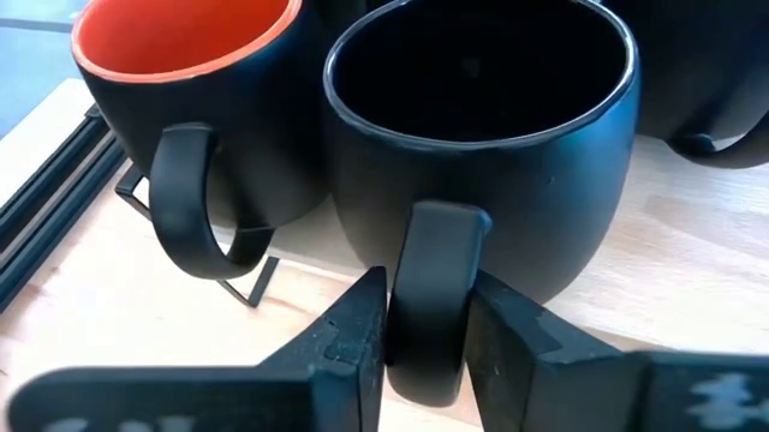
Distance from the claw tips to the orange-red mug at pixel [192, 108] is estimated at 90 millimeters.
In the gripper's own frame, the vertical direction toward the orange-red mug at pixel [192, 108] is up.
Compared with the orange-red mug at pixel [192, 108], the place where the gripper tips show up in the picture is lower.
